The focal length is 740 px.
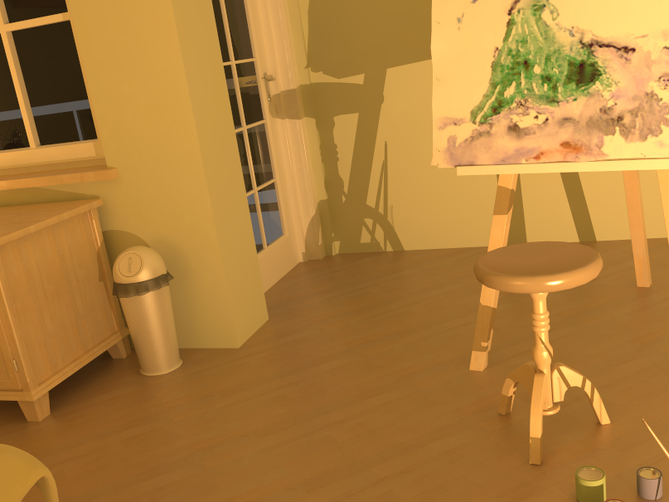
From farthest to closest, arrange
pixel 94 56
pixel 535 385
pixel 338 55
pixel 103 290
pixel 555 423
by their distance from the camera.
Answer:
pixel 338 55 > pixel 103 290 > pixel 94 56 > pixel 555 423 > pixel 535 385

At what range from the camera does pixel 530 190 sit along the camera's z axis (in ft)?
13.2

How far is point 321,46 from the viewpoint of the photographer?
4.14 m

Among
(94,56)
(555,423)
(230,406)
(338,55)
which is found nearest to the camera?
(555,423)

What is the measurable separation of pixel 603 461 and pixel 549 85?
1160mm

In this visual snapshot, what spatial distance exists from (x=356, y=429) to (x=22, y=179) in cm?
191

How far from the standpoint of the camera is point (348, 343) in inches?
122

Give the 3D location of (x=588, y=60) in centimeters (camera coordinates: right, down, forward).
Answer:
(78, -59, 229)

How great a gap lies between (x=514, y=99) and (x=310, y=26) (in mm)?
1987

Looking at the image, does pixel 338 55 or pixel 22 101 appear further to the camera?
pixel 338 55

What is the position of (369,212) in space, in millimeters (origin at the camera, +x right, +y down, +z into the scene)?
(205, -229, 4341)

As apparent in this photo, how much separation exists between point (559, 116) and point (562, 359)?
884 mm

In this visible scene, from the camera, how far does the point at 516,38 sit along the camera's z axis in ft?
7.92

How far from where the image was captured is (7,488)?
162cm

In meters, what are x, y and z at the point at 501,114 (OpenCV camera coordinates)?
(0.56, -0.45, 2.46)

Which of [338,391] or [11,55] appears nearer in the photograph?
[338,391]

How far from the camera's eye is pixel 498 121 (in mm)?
2468

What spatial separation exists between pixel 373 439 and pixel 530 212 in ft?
7.01

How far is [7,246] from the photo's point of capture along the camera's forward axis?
2697 millimetres

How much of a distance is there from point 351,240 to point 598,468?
2693 millimetres

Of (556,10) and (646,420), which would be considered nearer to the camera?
(646,420)

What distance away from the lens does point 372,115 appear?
416cm

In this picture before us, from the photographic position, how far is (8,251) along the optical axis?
8.87ft
